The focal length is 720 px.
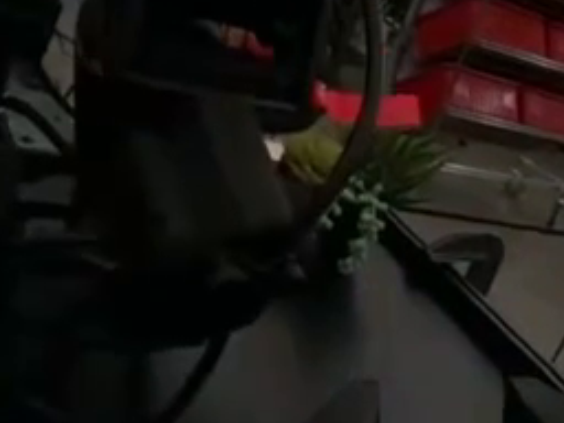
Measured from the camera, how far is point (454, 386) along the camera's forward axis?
1.570ft

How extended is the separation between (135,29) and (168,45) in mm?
12

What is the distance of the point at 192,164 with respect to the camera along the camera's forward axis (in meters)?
0.244

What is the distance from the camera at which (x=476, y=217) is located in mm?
3565

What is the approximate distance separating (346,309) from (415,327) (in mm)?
57

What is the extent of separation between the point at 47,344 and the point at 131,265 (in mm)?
170

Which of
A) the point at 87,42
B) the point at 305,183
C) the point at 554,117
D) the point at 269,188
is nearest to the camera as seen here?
the point at 269,188

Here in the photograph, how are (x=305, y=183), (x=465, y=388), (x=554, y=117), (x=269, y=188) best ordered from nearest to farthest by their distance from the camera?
(x=269, y=188) → (x=465, y=388) → (x=305, y=183) → (x=554, y=117)

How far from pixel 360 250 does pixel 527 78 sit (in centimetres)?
327.0

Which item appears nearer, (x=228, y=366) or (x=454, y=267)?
(x=228, y=366)

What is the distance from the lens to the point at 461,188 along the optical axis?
3.524 meters

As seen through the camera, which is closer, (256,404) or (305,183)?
(256,404)

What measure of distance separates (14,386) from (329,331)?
21.4 centimetres

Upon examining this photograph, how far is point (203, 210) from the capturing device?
0.236 meters

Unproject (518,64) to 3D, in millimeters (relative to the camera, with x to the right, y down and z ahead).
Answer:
(1153, -709, 3439)

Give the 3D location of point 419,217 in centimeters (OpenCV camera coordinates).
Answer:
(64.5, 2.7, 329.8)

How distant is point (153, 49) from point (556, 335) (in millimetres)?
2625

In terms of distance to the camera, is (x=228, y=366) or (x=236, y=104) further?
(x=228, y=366)

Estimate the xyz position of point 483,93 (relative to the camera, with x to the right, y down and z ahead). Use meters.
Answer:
(0.984, -0.570, 3.453)

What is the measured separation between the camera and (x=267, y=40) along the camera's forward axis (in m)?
0.272

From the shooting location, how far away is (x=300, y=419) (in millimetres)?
393

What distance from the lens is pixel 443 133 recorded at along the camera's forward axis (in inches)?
136.14

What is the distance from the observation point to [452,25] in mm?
3324
